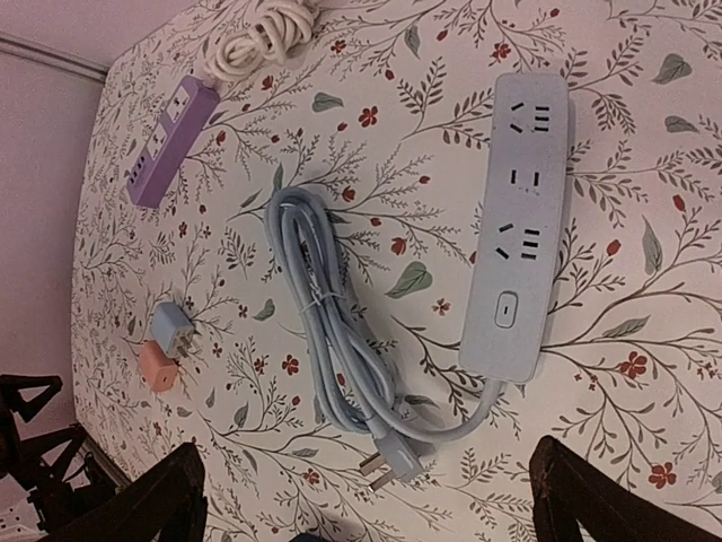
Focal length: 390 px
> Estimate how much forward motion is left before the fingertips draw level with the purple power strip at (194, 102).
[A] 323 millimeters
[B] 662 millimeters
[A] 323 millimeters
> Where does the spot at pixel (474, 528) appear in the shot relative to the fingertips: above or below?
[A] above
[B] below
[B] below
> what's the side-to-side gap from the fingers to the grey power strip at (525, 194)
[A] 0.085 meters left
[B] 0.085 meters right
[B] 0.085 meters right
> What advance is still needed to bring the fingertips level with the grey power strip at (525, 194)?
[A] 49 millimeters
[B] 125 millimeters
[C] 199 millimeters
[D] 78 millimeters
[B] 125 millimeters
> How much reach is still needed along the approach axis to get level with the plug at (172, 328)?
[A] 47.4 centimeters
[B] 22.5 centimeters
[B] 22.5 centimeters
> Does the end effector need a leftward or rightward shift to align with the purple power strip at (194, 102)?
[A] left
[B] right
[A] left
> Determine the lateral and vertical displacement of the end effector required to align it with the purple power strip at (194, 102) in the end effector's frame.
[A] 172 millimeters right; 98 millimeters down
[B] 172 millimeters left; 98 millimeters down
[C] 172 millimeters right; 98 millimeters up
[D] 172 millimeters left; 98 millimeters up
[D] 172 millimeters left; 98 millimeters up
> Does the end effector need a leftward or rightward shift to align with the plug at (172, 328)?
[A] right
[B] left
[B] left
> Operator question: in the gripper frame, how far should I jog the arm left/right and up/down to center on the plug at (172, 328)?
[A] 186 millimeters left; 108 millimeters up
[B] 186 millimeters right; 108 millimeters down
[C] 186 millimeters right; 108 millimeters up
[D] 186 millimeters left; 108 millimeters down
[D] 186 millimeters left; 108 millimeters down
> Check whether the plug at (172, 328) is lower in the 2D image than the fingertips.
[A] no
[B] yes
[A] no
